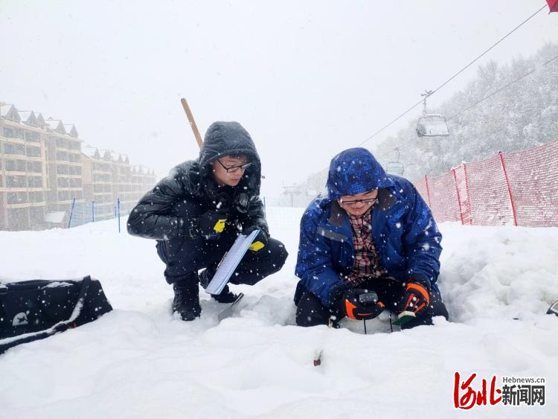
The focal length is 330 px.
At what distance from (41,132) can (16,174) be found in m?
6.55

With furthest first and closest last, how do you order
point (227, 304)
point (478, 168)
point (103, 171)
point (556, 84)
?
point (103, 171) → point (556, 84) → point (478, 168) → point (227, 304)

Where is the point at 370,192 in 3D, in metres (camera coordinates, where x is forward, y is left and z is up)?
(1.94, -0.54, 0.10)

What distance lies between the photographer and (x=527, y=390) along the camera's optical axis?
103 cm

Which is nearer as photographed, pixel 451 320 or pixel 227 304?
pixel 451 320

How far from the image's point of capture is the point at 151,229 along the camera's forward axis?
7.37 feet

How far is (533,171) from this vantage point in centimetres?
799

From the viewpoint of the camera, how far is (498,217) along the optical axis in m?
9.09

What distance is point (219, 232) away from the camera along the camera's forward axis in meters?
2.31

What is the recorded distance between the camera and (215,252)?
2.58 m

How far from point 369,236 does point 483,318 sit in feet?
2.47

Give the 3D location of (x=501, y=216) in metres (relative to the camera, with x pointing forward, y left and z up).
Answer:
(8.99, -6.04, -0.18)

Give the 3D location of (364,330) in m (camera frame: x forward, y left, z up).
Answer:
(1.94, -0.50, -0.71)

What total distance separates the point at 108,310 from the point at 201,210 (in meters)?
0.90

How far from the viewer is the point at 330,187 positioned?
202 cm

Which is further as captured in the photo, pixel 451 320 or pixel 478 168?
pixel 478 168

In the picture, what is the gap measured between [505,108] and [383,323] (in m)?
43.9

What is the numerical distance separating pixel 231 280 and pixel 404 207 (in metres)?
1.50

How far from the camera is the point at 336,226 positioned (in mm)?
2053

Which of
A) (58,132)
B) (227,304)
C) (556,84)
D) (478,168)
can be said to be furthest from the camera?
(58,132)

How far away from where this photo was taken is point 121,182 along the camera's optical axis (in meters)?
59.1

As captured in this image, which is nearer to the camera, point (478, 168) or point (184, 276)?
point (184, 276)

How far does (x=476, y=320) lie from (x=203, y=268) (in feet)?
6.21
